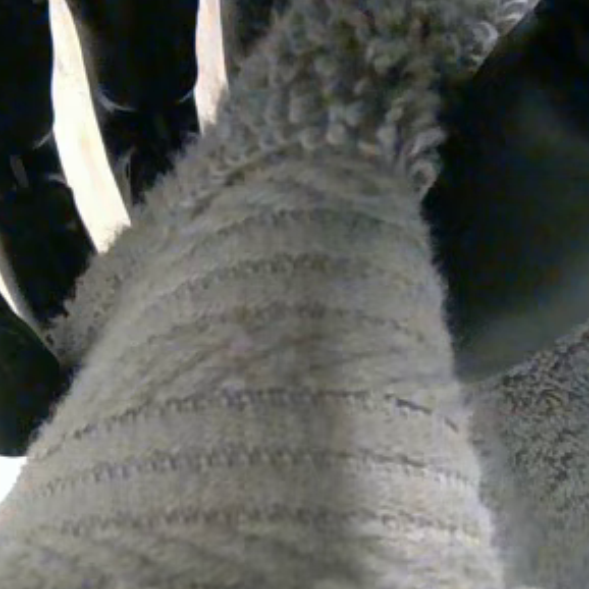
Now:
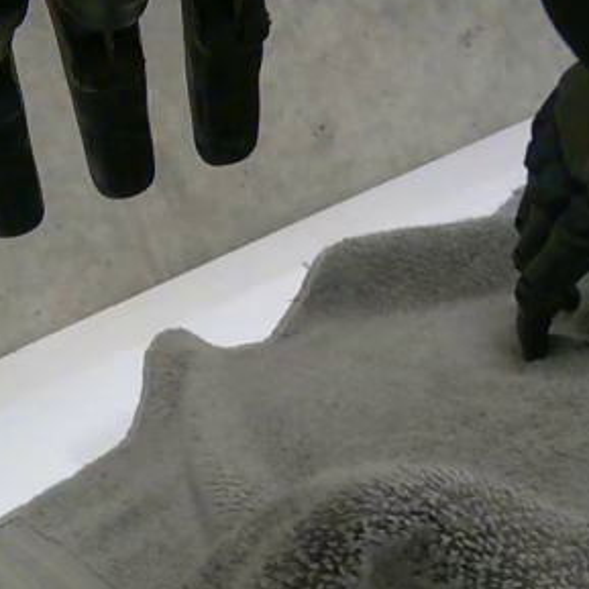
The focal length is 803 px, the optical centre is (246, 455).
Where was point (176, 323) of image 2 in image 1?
hidden
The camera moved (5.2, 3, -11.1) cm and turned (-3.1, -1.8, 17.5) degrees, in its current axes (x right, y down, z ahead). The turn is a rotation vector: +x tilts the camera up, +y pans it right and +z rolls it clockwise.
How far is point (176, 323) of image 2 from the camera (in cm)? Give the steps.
Same point in image 1: hidden, so can't triangulate
Depth ≈ 65.5 cm
